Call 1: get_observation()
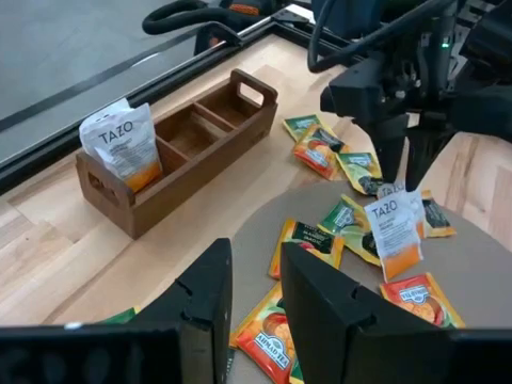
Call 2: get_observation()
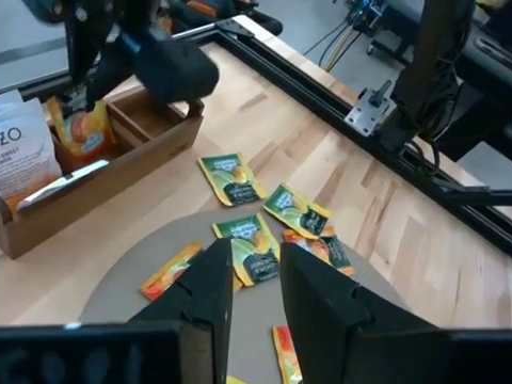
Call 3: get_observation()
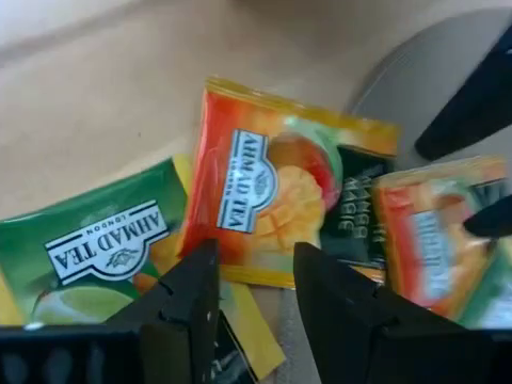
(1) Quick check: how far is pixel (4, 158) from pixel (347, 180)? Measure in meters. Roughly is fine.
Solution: 0.1 metres
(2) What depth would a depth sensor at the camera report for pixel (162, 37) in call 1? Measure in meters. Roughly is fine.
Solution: 2.4 metres
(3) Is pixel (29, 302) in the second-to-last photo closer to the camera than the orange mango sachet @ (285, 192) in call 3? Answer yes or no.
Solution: no
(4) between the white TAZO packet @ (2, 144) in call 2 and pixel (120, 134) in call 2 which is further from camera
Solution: pixel (120, 134) in call 2
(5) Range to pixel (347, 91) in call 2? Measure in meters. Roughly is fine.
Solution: 0.7 metres
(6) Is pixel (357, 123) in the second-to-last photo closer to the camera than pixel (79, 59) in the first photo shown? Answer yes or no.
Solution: yes
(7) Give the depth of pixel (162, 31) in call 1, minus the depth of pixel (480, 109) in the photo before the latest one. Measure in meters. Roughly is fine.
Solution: 1.0 metres
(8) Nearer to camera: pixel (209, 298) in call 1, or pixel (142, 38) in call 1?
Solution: pixel (209, 298) in call 1
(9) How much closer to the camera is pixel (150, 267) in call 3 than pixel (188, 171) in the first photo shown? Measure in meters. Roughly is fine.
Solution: 0.2 metres
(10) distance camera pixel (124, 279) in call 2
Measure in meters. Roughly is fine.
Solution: 0.3 metres
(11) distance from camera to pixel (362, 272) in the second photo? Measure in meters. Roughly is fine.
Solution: 0.4 metres
